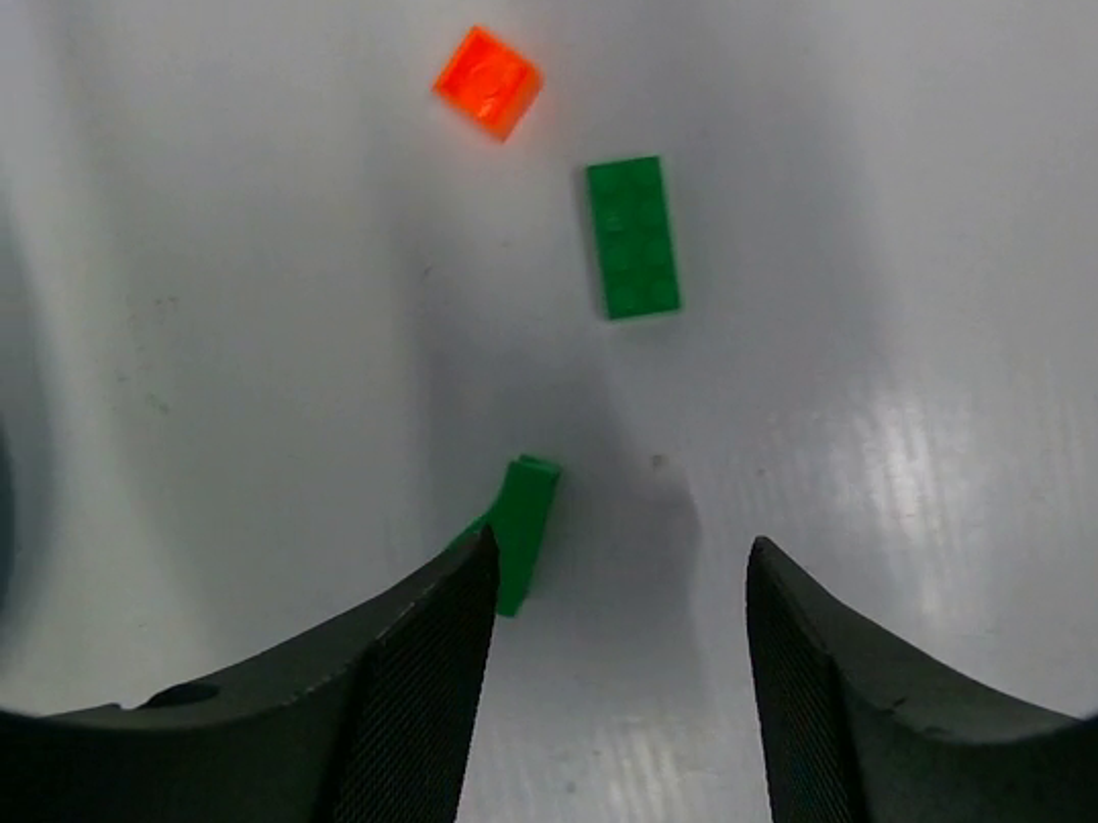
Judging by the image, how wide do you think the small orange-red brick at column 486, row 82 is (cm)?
Approx. 1.8 cm
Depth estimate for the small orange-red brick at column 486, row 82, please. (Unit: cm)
Approx. 15.9 cm
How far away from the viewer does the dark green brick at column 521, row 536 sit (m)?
Approx. 0.163 m
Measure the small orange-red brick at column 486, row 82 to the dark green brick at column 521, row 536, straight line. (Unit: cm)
Approx. 9.1 cm
